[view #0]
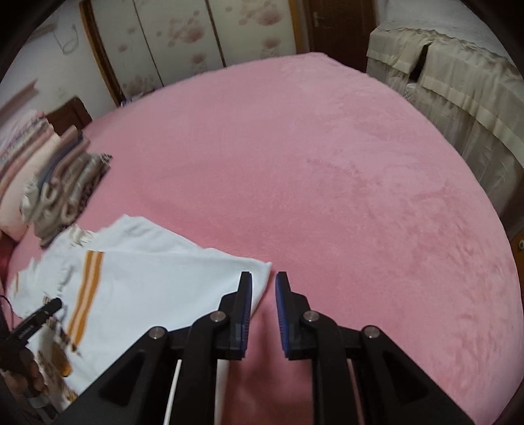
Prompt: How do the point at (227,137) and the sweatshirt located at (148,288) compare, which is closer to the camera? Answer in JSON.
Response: {"estimate": "sweatshirt located at (148,288)"}

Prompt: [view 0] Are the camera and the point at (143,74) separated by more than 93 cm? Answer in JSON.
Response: {"estimate": true}

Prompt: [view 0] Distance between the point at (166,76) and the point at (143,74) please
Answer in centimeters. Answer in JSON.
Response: {"estimate_cm": 30.9}

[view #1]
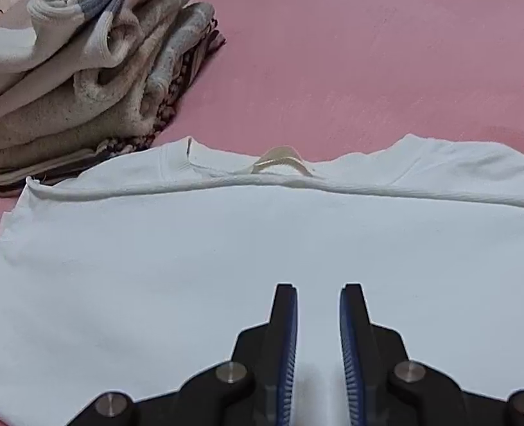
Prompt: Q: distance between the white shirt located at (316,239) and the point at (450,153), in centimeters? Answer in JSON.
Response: {"estimate_cm": 10.7}

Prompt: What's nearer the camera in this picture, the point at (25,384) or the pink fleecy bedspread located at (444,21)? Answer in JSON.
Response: {"estimate": "point at (25,384)"}

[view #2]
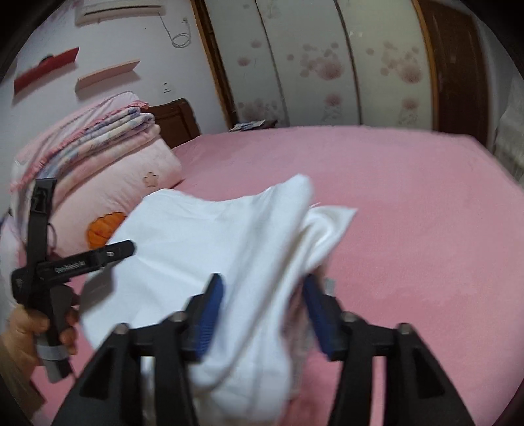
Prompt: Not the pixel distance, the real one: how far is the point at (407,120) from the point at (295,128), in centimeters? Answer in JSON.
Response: {"estimate_cm": 107.3}

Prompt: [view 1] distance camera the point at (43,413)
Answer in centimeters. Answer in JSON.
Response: {"estimate_cm": 18.2}

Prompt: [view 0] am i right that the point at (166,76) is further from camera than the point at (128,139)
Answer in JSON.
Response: {"estimate": true}

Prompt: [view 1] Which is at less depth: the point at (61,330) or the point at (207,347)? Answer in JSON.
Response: {"estimate": "point at (207,347)"}

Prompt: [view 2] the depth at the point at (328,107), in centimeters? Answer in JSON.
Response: {"estimate_cm": 149.6}

